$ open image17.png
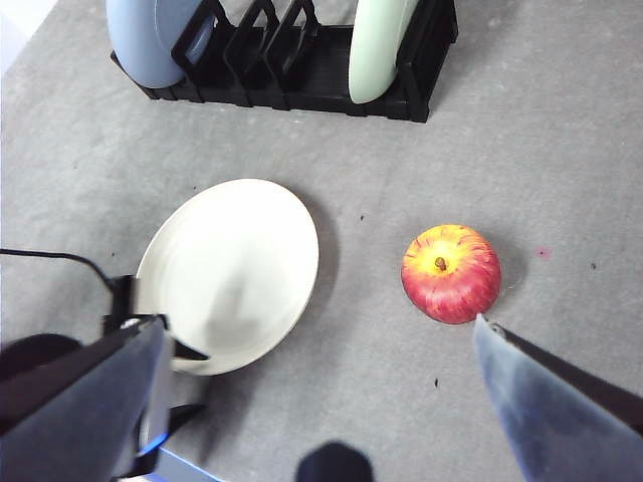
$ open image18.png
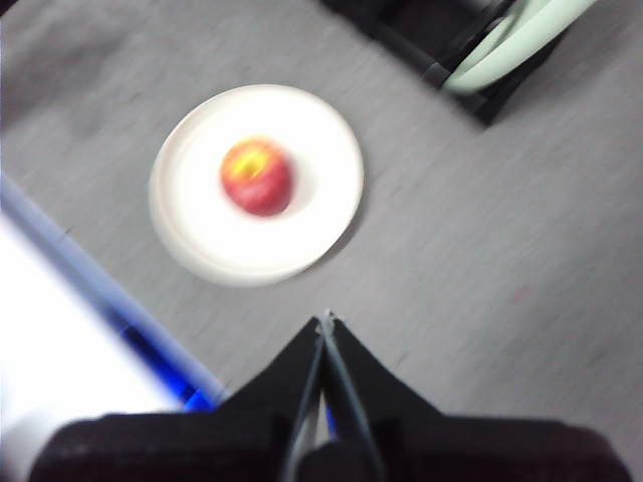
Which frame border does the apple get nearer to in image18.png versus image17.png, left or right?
Left
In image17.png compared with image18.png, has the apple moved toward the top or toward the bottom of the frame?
Toward the bottom
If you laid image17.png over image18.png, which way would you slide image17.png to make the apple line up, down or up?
Up
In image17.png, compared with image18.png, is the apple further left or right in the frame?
Right
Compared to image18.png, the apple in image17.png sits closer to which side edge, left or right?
Right
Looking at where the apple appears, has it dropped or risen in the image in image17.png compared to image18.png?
Dropped
